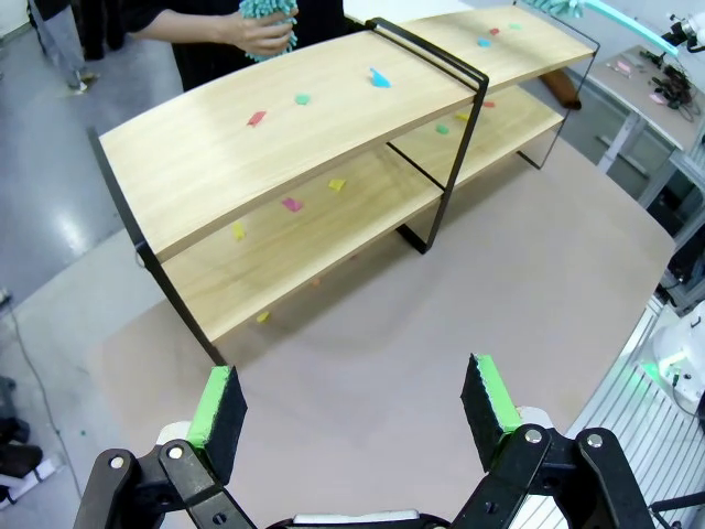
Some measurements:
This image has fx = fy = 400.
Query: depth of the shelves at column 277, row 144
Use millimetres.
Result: Approximately 361 mm
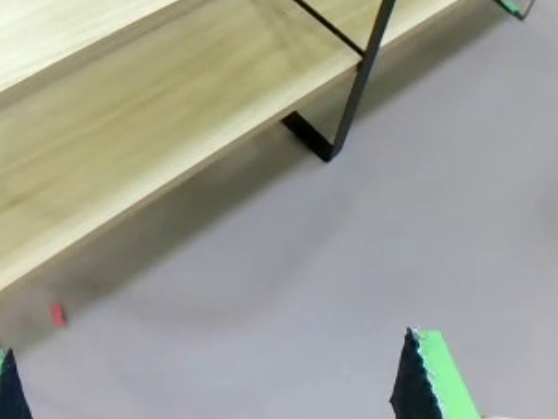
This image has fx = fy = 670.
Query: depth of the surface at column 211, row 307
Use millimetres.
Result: Approximately 628 mm
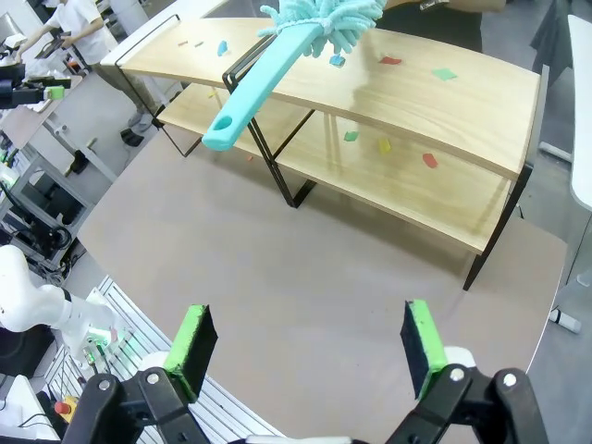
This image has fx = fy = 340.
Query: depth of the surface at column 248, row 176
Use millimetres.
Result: Approximately 824 mm
